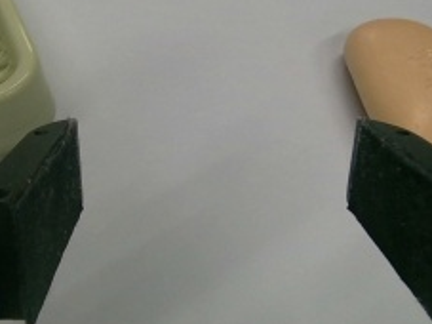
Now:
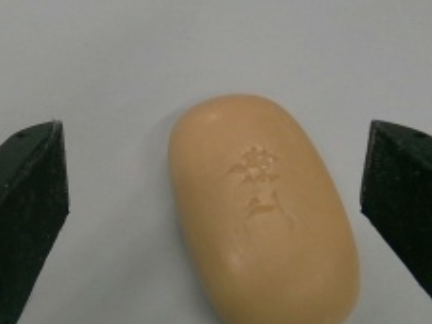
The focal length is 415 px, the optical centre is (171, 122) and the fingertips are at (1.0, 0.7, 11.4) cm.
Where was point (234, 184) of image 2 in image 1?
[413, 67]
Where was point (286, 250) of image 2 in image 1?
out of view
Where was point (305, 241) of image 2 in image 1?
out of view
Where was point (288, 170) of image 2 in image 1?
out of view
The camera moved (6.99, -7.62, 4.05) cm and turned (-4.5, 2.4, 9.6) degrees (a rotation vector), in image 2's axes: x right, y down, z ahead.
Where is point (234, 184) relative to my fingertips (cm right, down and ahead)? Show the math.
Same point in image 1: (413, 67)
Lens distortion: small
Without the rotation = (413, 67) rotated by (4.5, -2.4, -9.6) degrees = (379, -3)
Shift in y = -3 - 184 = -187 px
Pixels from centre = -3 - 122 = -125 px
Depth = (focal length * move down - pixels from centre * move ahead) / shift = (415 * (-7.62) - (-125) * 4.05) / (-187) = (-3162.3 - (-506.25)) / (-187) = -2656.05 / (-187) = 14.2 cm
Right of the camera = (x - centre x) * depth / focal length = (234 - 171) * 14.2 / 415 = 2.2 cm
Down from the camera = (y - centre y) * depth / focal length = (184 - 122) * 14.2 / 415 = 2.1 cm
Offset = (right, down, depth) - fingertips = (2.2, 2.1, 14.2) - (1.0, 0.7, 11.4) = (1.2, 1.4, 2.8) cm
If I closed now, would that point be between the fingertips? no
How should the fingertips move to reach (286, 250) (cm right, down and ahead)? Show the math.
Same point in image 1: out of view, so can't triangulate
Depth by eye ≈ 13.0 cm
Right of the camera = (x - centre x) * depth / focal length = (286 - 171) * 13.0 / 415 = 3.6 cm
Down from the camera = (y - centre y) * depth / focal length = (250 - 122) * 13.0 / 415 = 4.0 cm
Offset = (right, down, depth) - fingertips = (3.6, 4.0, 13.0) - (1.0, 0.7, 11.4) = (2.6, 3.3, 1.6) cm
If I closed now, would that point be between the fingertips? no
